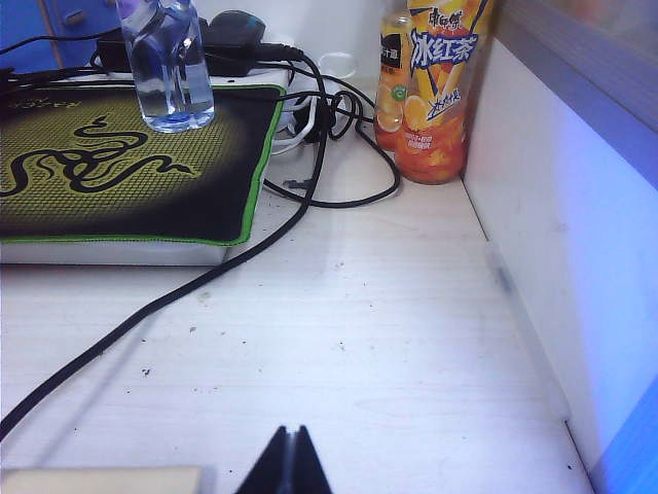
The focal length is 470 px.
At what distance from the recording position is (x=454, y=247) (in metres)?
0.365

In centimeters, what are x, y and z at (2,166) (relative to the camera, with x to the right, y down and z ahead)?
(-23.4, -5.6, 33.0)

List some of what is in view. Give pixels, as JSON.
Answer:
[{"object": "black cable", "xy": [194, 283]}, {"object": "mineral water bottle", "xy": [168, 68]}]

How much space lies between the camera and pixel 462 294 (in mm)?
322

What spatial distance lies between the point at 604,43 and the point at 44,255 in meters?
0.350

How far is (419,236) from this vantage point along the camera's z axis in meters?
0.377

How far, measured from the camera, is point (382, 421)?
0.246 m

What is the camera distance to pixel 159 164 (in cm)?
33.2

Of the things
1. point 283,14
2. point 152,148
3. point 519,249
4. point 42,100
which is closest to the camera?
point 519,249

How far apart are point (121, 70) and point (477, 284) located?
0.419m

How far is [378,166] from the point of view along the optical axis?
1.553ft

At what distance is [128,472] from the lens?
21.9 cm

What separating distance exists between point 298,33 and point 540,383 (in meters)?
0.557

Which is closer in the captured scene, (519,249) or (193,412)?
(193,412)

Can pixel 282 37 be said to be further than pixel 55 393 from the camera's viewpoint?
Yes

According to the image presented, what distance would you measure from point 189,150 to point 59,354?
0.531ft

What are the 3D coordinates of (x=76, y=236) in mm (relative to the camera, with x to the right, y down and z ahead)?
(-146, -5, 266)

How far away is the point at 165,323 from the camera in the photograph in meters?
0.299
